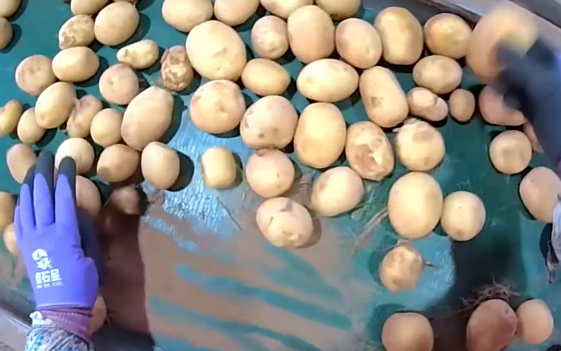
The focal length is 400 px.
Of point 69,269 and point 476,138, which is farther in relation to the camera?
point 476,138

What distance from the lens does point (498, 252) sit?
0.41 metres

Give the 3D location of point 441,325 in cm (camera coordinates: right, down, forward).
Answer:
(18.6, 16.8, 40.7)

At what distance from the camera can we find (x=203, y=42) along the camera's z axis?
41.4 centimetres

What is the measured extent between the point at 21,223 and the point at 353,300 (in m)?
0.36

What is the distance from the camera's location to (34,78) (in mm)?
426

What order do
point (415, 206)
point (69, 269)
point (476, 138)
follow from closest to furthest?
point (69, 269), point (415, 206), point (476, 138)

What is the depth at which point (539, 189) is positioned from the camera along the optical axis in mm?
375

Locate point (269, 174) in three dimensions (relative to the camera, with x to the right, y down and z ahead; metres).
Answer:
(-0.011, -0.001, 0.392)

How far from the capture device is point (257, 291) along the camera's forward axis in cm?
41.8

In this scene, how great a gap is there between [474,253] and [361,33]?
273 millimetres

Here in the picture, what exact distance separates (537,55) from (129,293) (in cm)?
48.4

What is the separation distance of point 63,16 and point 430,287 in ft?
2.03

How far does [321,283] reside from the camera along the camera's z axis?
1.359ft

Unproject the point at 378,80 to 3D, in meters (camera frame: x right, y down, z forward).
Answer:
(0.101, -0.102, 0.403)

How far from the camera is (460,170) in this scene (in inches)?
16.55

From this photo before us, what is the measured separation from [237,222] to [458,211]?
236 millimetres

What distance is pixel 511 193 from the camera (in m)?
0.41

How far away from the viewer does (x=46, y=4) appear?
493 mm

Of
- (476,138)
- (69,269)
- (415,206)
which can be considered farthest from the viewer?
(476,138)

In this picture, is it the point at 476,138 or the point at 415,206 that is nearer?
the point at 415,206

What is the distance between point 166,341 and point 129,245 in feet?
0.39
